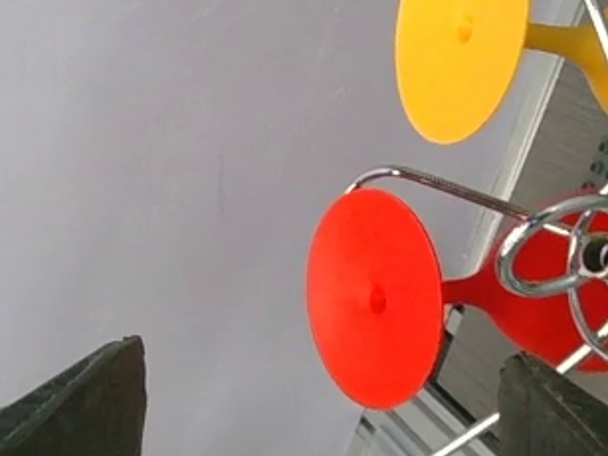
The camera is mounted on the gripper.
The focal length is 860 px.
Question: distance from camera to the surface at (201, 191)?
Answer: about 68.7 cm

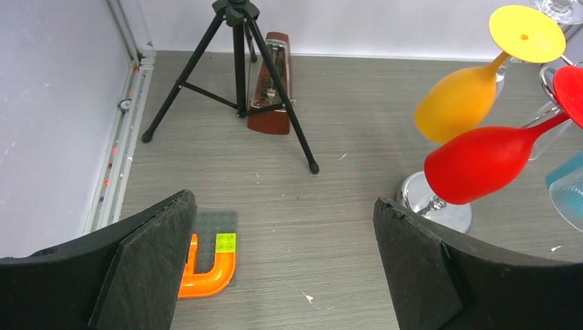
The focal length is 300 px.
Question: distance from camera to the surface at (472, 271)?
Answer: about 7.0 cm

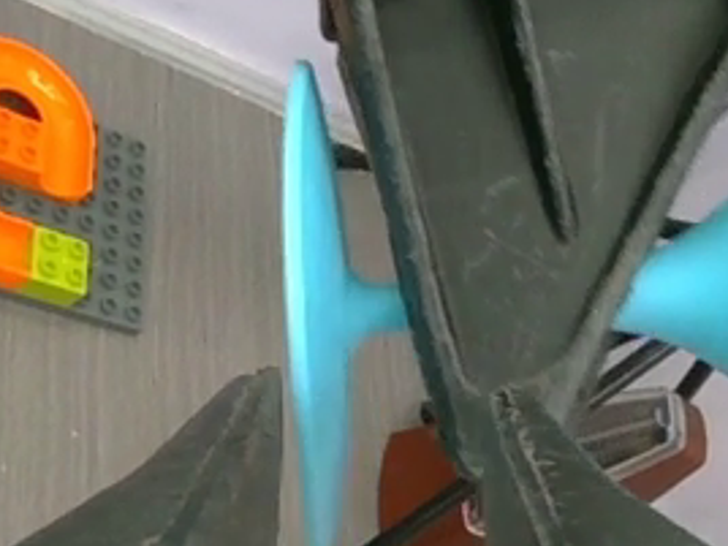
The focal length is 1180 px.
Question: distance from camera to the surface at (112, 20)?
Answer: about 77.3 cm

